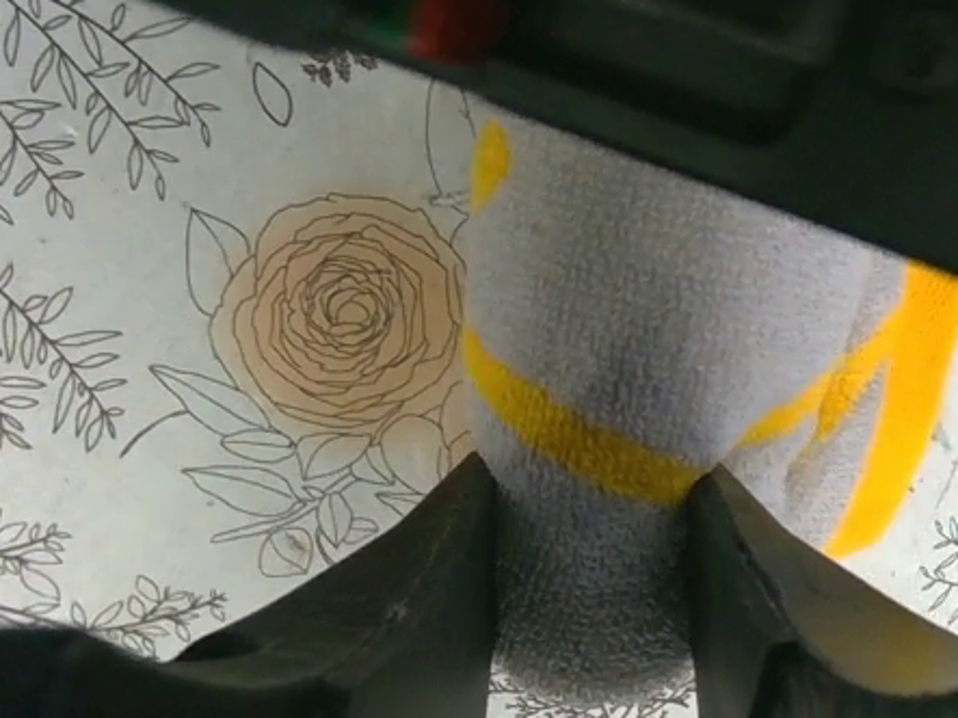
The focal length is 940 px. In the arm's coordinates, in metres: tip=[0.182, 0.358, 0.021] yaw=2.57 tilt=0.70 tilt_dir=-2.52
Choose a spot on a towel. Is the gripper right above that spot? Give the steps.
Towel: at (699, 336)
Where the gripper would land: (591, 472)
Offset right in the image: about 0.007 m
Offset up in the image: about 0.027 m
Image right, in the arm's axes = (cos(yaw), sin(yaw)) = (cos(2.57), sin(2.57)) = (-0.841, 0.541)
Image up, in the arm's axes = (-sin(yaw), cos(yaw)) = (-0.541, -0.841)
Move = offset right * image right + offset up * image up = 0.007 * (-0.841, 0.541) + 0.027 * (-0.541, -0.841) = (-0.020, -0.019) m
New position = tip + move = (0.182, 0.358) + (-0.020, -0.019) = (0.162, 0.339) m
Length of the move = sqrt((-0.020)^2 + (-0.019)^2) = 0.028 m
Lined up (within 0.02 m)? 0.028 >= 0.02, so no
